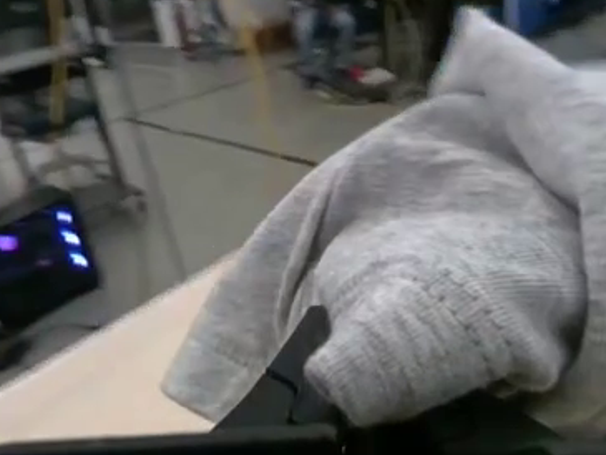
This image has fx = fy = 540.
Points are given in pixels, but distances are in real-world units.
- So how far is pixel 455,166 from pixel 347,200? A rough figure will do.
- 1 inch
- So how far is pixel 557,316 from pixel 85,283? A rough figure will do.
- 98 inches
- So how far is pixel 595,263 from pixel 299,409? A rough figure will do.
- 2 inches
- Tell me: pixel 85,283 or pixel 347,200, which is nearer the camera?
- pixel 347,200
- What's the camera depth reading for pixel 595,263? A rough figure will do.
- 3 inches
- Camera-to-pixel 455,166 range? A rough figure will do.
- 4 inches
